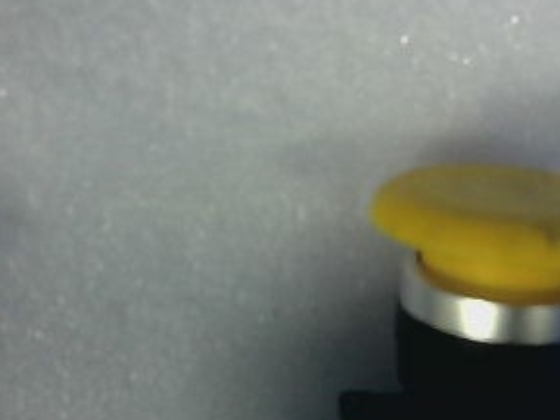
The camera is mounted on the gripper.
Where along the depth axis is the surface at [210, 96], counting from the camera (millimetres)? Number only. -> 134
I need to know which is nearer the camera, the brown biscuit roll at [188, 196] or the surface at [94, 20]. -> Brown biscuit roll not found
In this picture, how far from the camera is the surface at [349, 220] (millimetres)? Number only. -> 139
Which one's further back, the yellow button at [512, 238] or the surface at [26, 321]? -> surface at [26, 321]
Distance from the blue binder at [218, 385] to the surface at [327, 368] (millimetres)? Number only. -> Not in frame
